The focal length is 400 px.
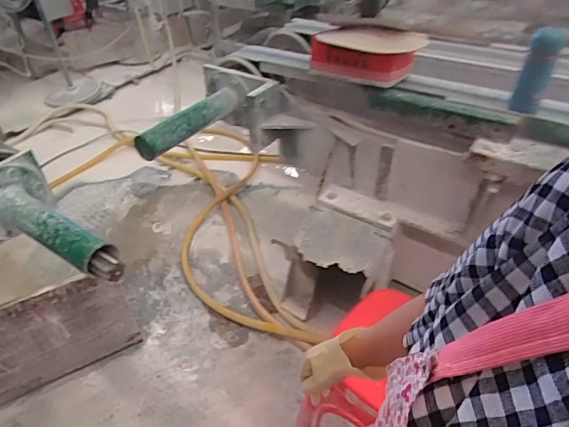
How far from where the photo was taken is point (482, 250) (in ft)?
0.904

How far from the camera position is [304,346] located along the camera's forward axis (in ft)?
4.651

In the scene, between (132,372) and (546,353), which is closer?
(546,353)

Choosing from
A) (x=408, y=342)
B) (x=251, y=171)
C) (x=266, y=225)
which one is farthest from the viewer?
(x=251, y=171)

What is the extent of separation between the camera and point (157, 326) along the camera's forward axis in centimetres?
150.8

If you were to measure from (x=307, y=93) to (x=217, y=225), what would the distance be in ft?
2.664

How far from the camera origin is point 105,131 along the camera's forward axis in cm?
246.7

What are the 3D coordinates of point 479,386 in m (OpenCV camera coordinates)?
(0.100, 0.088, 0.223)

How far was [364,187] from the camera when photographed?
1.377 metres

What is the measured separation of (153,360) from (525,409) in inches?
54.73

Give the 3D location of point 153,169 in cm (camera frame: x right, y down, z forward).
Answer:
(-76.1, -25.6, 227.1)

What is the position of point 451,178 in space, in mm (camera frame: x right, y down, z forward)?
(453, -98, 1153)

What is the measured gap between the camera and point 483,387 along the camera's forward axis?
0.222 metres

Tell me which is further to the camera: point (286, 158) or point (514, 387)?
point (286, 158)

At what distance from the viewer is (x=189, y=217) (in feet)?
6.638

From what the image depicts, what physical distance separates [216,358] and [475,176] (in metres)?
0.994

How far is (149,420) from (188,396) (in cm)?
13.1

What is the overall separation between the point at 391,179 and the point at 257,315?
70.3cm

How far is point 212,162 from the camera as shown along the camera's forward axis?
2.311m

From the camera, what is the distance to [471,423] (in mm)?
219

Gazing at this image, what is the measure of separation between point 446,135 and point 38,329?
51.54 inches

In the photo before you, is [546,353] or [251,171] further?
[251,171]

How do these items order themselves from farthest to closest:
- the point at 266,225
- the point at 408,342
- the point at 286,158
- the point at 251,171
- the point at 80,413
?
1. the point at 251,171
2. the point at 266,225
3. the point at 286,158
4. the point at 80,413
5. the point at 408,342
